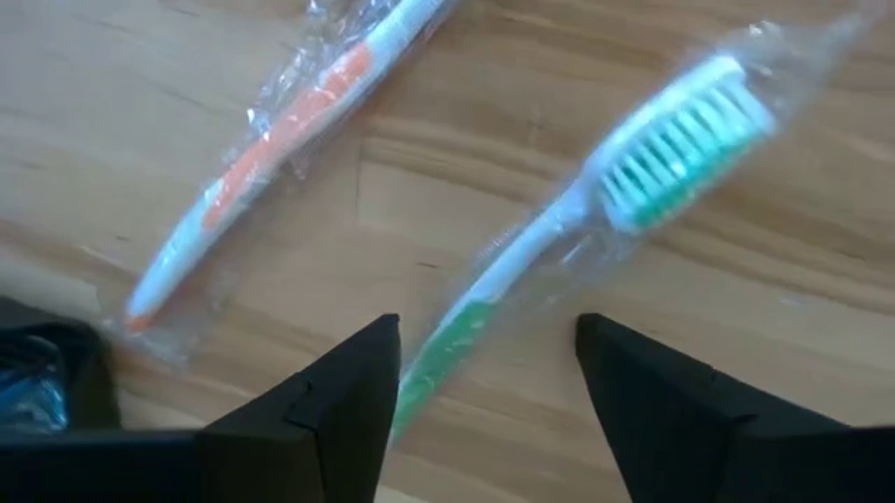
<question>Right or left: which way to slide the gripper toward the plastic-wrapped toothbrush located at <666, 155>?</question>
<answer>I'd say right.</answer>
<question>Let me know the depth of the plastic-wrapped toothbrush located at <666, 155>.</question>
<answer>7.9 centimetres from the camera.</answer>
